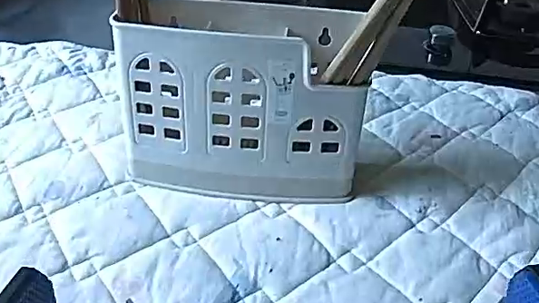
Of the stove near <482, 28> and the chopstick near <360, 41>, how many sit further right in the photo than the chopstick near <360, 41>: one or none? One
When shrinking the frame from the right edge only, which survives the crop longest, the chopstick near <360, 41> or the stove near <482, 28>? The chopstick
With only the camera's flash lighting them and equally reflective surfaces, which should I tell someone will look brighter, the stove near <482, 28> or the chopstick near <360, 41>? The chopstick
